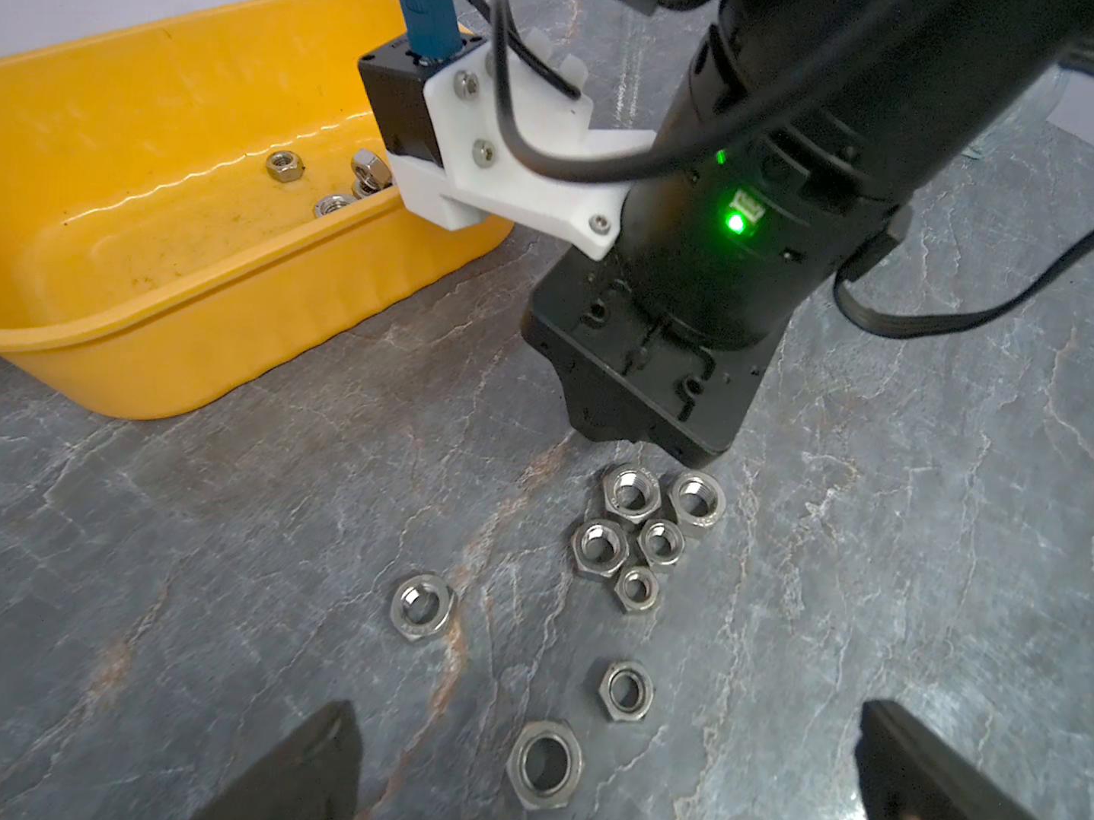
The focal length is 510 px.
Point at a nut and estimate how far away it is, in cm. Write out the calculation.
Location: (547, 764)
Opposite edges: (506, 768), (582, 761)
Size in pixels = √((582 - 506)² + (768 - 761)²) = 76 px
Physical size ≈ 2.6 cm
Depth = focal length · physical size / size in pixels = 510 · 2.6 / 76 = 17.4 cm
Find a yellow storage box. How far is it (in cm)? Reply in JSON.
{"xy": [85, 232], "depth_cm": 25.8}
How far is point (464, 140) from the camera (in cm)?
15.2
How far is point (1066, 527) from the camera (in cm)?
24.5
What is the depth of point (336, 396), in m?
0.236
